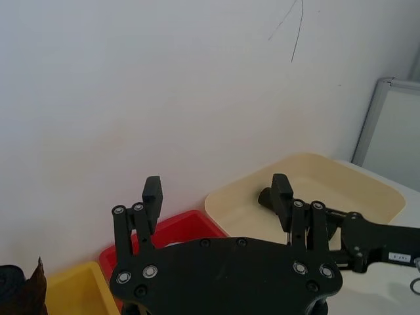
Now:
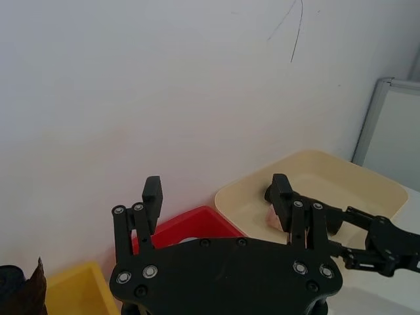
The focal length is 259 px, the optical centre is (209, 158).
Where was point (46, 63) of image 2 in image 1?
[46, 64]
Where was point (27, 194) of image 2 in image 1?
[28, 194]
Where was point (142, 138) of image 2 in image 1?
[141, 138]
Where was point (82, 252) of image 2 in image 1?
[82, 252]
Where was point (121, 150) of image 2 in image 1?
[121, 150]
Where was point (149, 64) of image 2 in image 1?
[149, 65]
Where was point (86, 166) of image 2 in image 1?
[86, 166]
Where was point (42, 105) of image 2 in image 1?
[43, 106]
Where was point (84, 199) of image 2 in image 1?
[84, 199]
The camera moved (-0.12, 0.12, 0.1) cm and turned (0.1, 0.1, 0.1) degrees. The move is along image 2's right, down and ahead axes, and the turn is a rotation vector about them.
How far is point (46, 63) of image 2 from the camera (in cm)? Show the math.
Match in image 1: (46, 64)
Lens distortion: small
Corrected for the turn = (46, 64) rotated by (-0.1, -0.1, -0.1) degrees = (45, 65)
Disparity in y = 65 - 63 = 2 px, too small to triangulate
Depth by eye ~ 26.0 cm
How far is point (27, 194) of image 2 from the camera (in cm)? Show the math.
Match in image 1: (28, 194)
Lens distortion: small
Corrected for the turn = (28, 194) rotated by (-0.1, -0.1, -0.1) degrees = (27, 195)
Disparity in y = 195 - 194 = 1 px, too small to triangulate
Depth by eye ~ 30.4 cm
